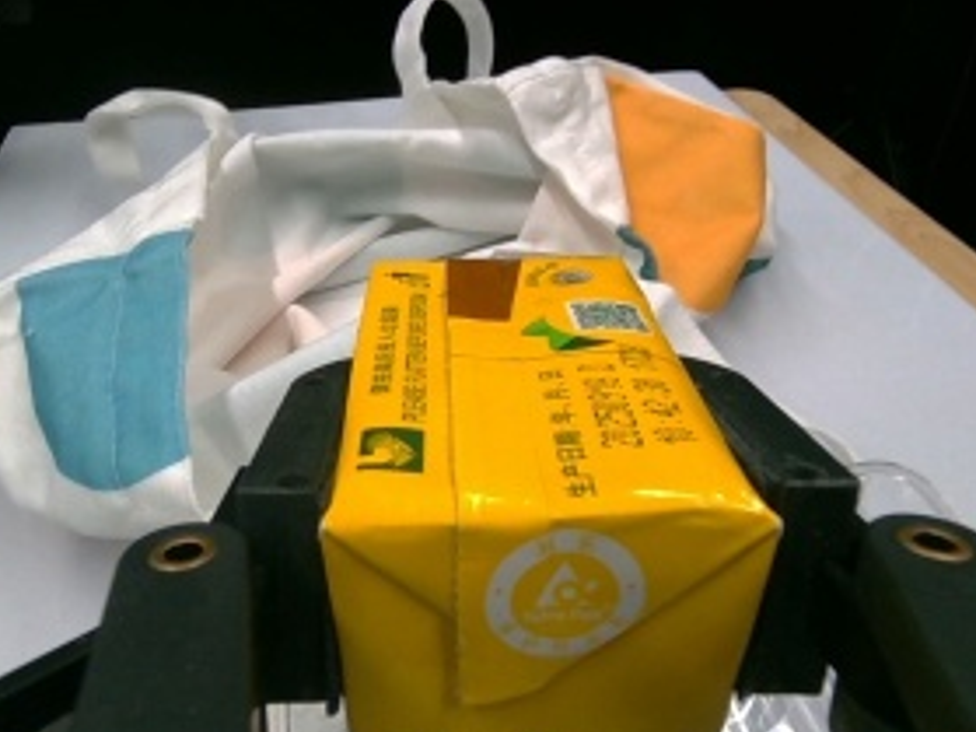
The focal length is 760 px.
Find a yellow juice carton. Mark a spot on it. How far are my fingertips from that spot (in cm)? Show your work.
Where the fingertips would meet: at (510, 408), depth ≈ 11.2 cm
Yellow juice carton: at (550, 530), depth ≈ 5.9 cm
Ahead = object depth - fingertip depth = 5.9 - 11.2 = -5.3 cm
Right of the fingertips ≈ -0.1 cm
Down from the fingertips ≈ 0.6 cm
Total distance = √(ahead² + right² + down²) = √((-5.3)² + (-0.1)² + 0.6²) = 5.3 cm
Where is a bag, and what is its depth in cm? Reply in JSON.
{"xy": [120, 362], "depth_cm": 22.6}
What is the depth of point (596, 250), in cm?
33.4
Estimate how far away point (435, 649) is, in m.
0.065
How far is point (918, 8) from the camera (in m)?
1.262
